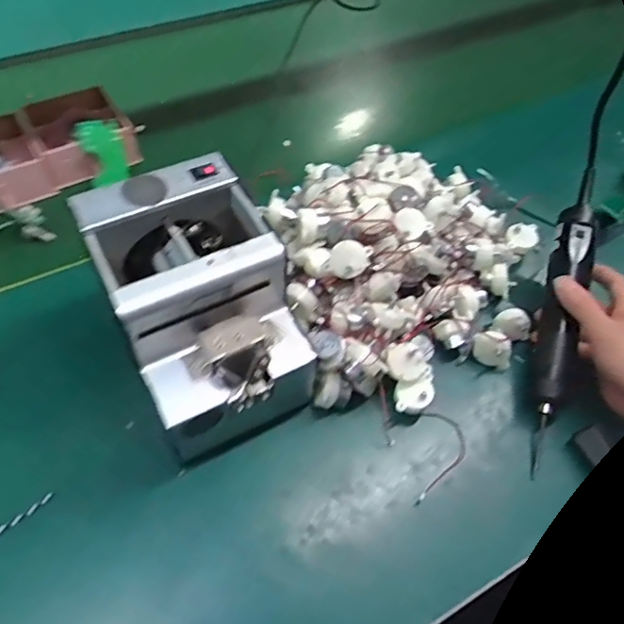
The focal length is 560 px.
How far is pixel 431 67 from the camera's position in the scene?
0.974 metres

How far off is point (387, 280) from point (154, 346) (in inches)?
8.32

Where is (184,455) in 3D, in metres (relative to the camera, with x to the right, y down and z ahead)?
(-0.105, 0.118, 0.462)

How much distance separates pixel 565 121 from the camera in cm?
108.6

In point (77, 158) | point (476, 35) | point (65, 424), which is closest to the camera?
point (65, 424)

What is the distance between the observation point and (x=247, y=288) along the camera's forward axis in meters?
0.410

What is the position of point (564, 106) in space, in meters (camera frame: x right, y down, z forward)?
(0.461, -0.374, 1.025)

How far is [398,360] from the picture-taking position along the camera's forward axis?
0.478 metres

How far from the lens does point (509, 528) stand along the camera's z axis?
1.590 feet

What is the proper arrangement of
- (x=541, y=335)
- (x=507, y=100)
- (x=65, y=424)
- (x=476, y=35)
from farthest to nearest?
(x=507, y=100) → (x=476, y=35) → (x=541, y=335) → (x=65, y=424)

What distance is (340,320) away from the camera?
48.7cm

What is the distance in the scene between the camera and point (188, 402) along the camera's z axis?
40.4 cm

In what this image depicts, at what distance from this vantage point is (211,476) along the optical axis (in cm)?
47.3

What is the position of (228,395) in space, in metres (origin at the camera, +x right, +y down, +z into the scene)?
(-0.061, 0.061, 0.411)

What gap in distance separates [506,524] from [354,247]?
273mm

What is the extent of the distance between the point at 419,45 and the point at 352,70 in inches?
6.03

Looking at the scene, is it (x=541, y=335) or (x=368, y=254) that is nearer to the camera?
(x=368, y=254)

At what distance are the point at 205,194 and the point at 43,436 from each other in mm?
237

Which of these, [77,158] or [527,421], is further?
[77,158]

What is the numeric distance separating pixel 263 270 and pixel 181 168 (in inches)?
4.48

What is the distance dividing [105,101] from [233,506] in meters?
0.489

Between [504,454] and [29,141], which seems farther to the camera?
[29,141]

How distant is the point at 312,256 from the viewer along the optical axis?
0.502 metres
